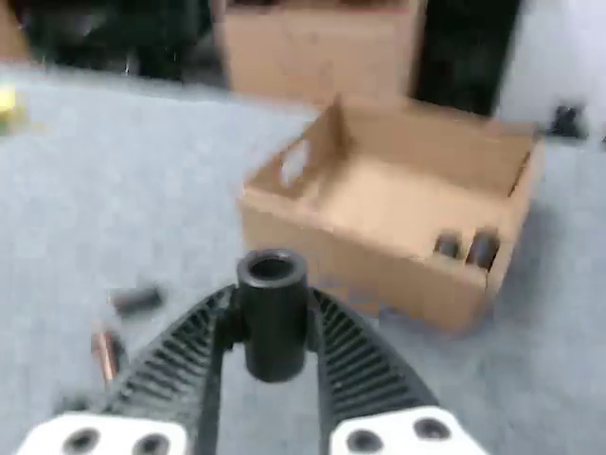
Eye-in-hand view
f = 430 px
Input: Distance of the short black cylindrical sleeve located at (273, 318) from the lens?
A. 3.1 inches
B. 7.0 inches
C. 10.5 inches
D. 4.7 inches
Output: D
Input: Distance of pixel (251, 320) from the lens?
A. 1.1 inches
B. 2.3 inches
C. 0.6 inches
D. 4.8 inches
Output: D
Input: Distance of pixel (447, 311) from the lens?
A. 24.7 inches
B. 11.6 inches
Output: B
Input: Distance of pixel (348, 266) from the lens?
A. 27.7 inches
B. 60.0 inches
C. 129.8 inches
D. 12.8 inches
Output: D
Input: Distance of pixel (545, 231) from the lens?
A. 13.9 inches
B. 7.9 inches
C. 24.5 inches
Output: A
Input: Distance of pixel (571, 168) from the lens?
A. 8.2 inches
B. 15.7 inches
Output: B
